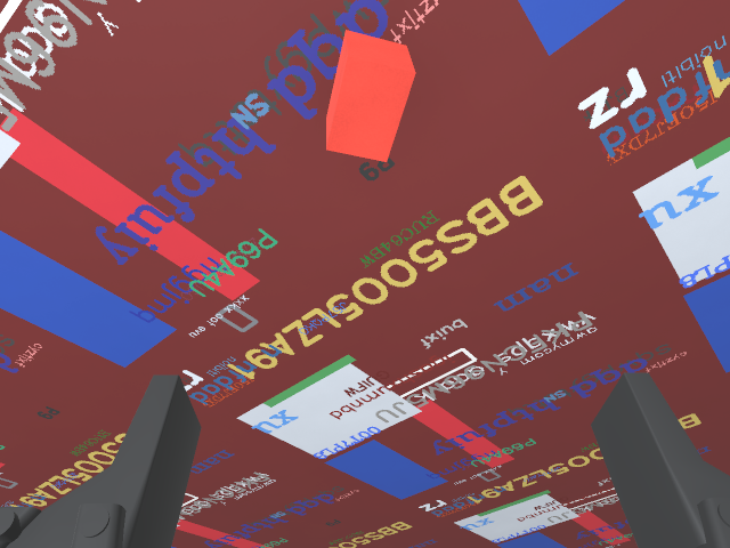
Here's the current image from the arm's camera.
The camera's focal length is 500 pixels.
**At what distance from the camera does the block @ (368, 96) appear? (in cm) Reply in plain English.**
Roughly 17.9 centimeters from the viewpoint.

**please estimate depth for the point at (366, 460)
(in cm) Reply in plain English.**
About 42.7 centimeters.

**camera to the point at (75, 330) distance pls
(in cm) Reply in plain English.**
Maybe 29.5 centimeters.

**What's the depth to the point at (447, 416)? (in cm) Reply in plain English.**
38.4 centimeters, roughly.

